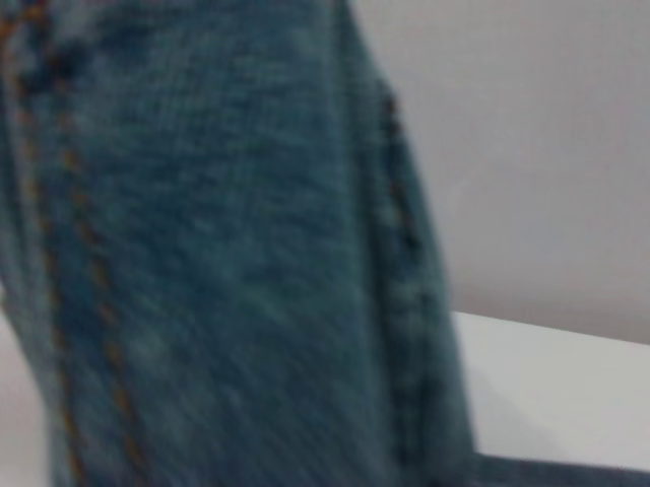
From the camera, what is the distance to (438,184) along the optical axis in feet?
1.274

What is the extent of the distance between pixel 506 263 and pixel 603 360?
0.081 m

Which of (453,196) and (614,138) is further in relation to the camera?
(453,196)

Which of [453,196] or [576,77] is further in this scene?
[453,196]

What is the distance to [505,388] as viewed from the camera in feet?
1.036

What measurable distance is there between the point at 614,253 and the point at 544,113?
0.087 meters

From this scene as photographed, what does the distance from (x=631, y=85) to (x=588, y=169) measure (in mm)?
48

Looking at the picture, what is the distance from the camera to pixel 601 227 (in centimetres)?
34.3

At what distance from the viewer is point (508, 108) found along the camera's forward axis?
0.345m

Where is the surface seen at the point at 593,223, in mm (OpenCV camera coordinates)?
(145, -12, 345)

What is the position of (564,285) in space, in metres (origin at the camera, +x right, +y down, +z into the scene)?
(0.139, 0.024, 0.370)

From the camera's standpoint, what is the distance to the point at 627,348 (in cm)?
34.6

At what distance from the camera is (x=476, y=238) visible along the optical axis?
1.277 feet

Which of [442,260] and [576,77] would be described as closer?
[576,77]

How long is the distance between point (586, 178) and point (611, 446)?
14.3 cm

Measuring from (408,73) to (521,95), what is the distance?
6.8 centimetres

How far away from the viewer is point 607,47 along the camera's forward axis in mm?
305

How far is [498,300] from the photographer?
1.310 feet

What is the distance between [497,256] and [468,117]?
8.9cm

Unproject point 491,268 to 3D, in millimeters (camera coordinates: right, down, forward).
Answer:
(101, 15, 392)

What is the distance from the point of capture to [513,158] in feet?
1.164
